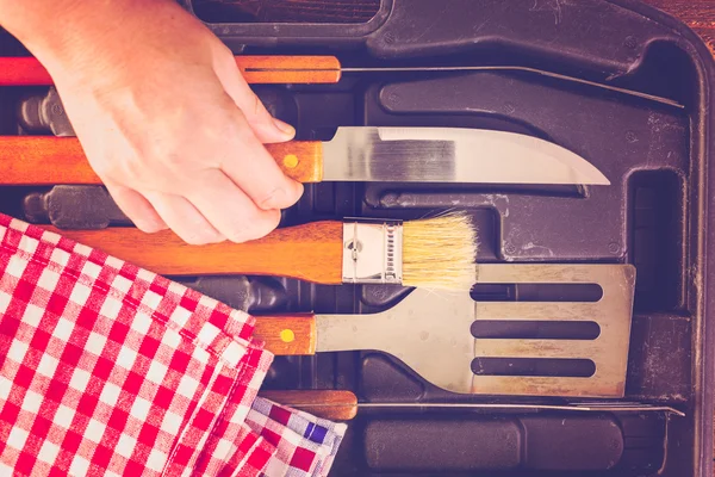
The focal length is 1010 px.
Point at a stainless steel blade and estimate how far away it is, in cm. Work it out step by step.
Location: (452, 158)
Edges: (323, 153), (609, 181)
Apparent span = √((609 - 323)² + (181 - 153)²) = 287 px
True span ≈ 19.1 cm
Distance from the camera = focal length · true span / apparent span = 1010 · 19.1 / 287 = 67.2 cm
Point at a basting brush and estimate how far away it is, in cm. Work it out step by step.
Location: (314, 252)
Edges: (53, 230), (474, 252)
Apparent span = √((474 - 53)² + (252 - 230)²) = 422 px
True span ≈ 28.1 cm
Distance from the camera = focal length · true span / apparent span = 1010 · 28.1 / 422 = 67.3 cm
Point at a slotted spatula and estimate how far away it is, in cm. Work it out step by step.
Location: (457, 346)
Edges: (260, 335), (628, 328)
Apparent span = √((628 - 260)² + (335 - 328)²) = 368 px
True span ≈ 24.9 cm
Distance from the camera = focal length · true span / apparent span = 1010 · 24.9 / 368 = 68.3 cm
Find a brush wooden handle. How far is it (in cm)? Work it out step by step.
Location: (227, 256)
Edges: (45, 228), (341, 256)
Apparent span = √((341 - 45)² + (256 - 228)²) = 297 px
True span ≈ 19.7 cm
Distance from the camera = focal length · true span / apparent span = 1010 · 19.7 / 297 = 67.0 cm
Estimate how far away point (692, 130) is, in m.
0.69
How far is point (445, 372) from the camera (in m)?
0.69
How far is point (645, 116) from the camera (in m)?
0.69
